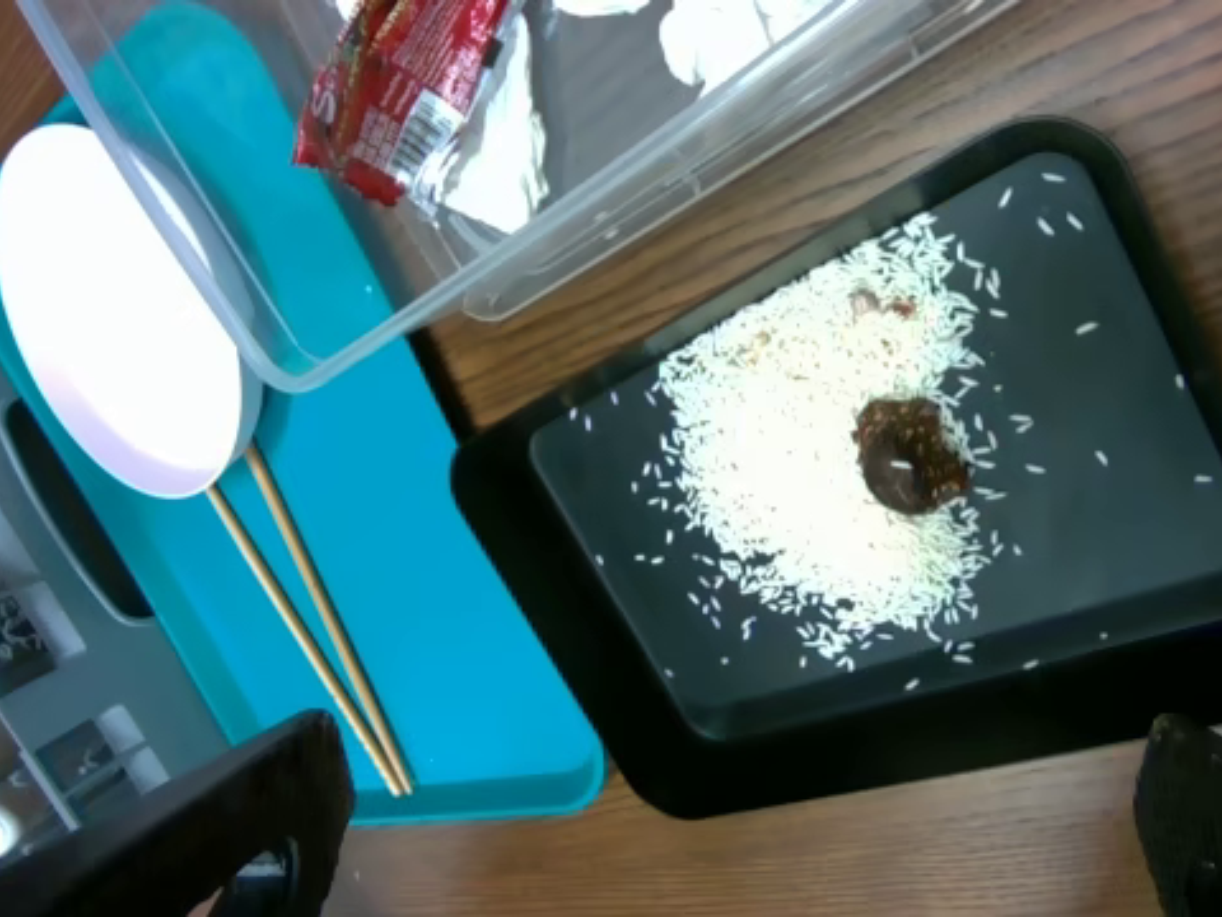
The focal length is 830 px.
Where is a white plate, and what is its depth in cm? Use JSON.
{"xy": [148, 385], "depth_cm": 44.5}
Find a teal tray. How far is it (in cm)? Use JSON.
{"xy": [500, 742], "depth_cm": 44.6}
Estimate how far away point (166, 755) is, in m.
0.508
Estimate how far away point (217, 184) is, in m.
0.385
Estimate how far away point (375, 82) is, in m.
0.275
